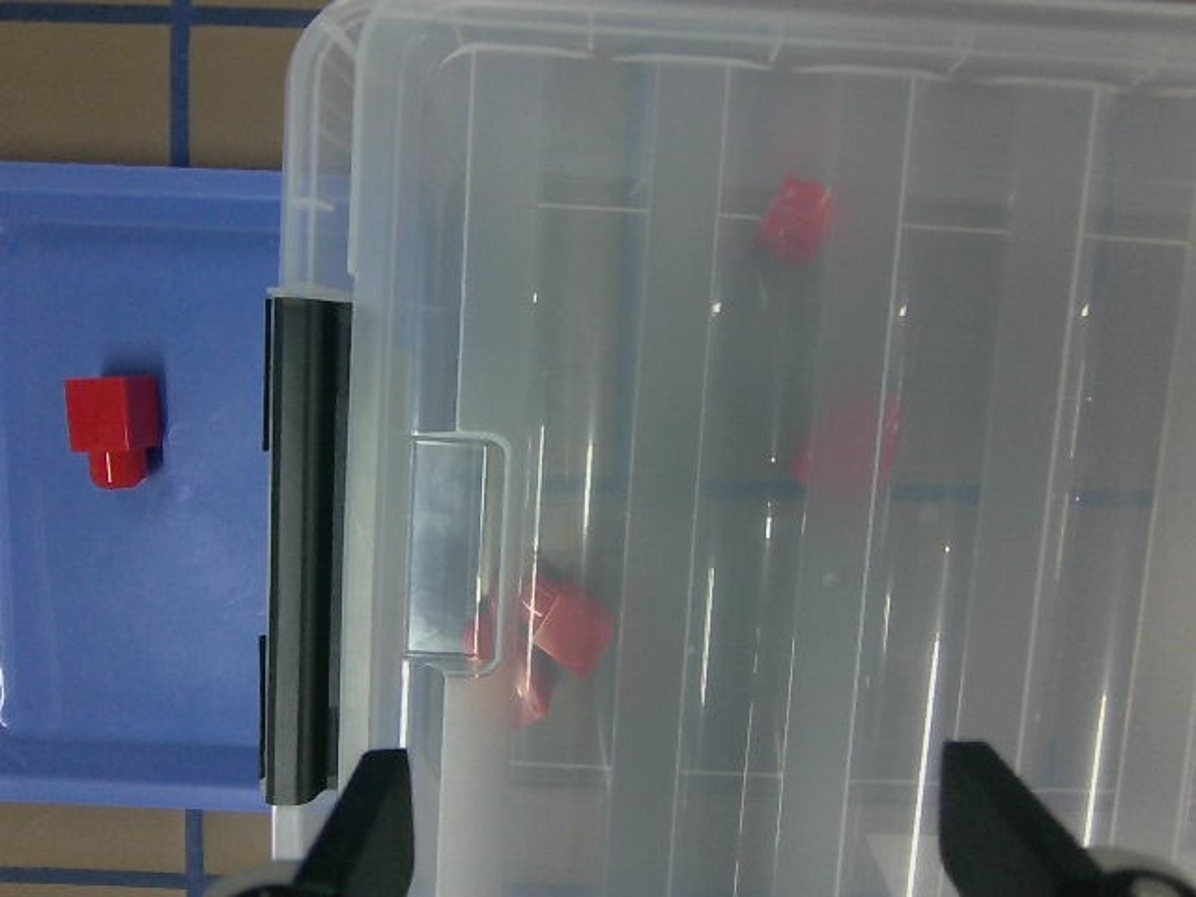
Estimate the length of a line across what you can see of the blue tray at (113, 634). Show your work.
Actual size ≈ 33.8 cm
Opposite edges: (126, 807), (140, 168)
Size in the image = √((140 − 126)² + (807 − 168)²) = 639 px
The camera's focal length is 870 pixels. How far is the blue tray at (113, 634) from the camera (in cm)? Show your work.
Distance from the camera = focal length × actual size / size in the image = 870 × 33.8 / 639 = 46.0 cm
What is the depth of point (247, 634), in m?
0.477
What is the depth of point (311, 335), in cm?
28.4
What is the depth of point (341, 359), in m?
0.291
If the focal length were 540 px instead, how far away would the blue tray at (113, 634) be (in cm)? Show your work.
Distance from the camera = focal length × actual size / size in the image = 540 × 33.8 / 639 = 28.6 cm
